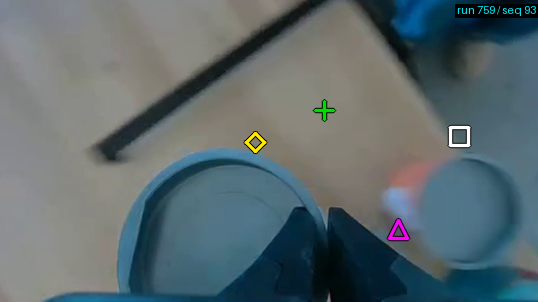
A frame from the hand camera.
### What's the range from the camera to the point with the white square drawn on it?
Depth: 116.3 centimeters.

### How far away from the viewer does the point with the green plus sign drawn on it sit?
Roughly 26.1 centimeters.

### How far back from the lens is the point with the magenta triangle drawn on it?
That's 25.5 centimeters.

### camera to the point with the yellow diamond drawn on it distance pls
Its depth is about 25.8 centimeters.

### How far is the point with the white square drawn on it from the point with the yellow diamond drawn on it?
I'd say 110.3 centimeters.

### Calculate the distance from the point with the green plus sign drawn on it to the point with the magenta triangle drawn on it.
Around 10.0 centimeters.

